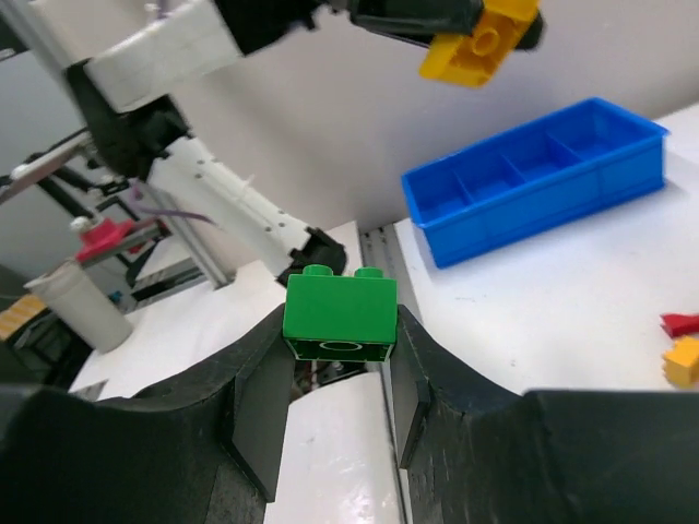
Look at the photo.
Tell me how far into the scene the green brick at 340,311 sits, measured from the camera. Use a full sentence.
The green brick at 340,311 has a depth from the camera of 4.8 in.

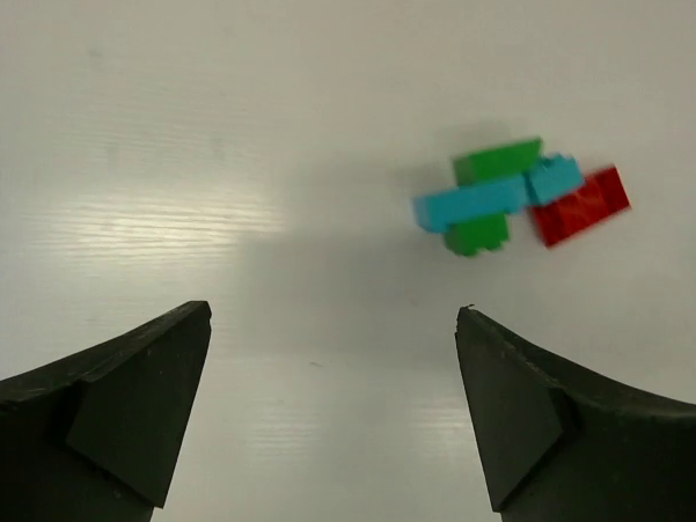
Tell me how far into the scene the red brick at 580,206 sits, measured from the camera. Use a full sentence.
The red brick at 580,206 has a depth from the camera of 11.7 in.

